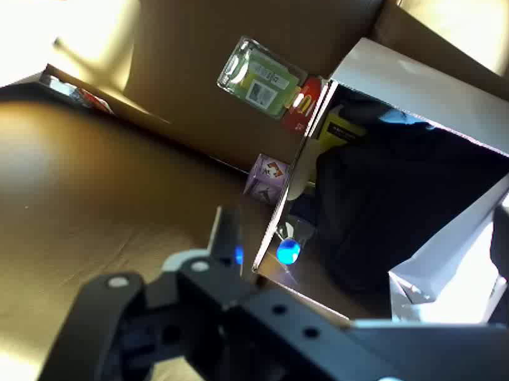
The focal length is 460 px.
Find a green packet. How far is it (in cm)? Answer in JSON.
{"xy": [262, 76], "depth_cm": 75.6}
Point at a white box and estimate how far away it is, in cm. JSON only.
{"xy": [442, 89], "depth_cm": 64.9}
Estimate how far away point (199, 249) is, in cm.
68.8
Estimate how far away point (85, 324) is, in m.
0.094
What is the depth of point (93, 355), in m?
0.085
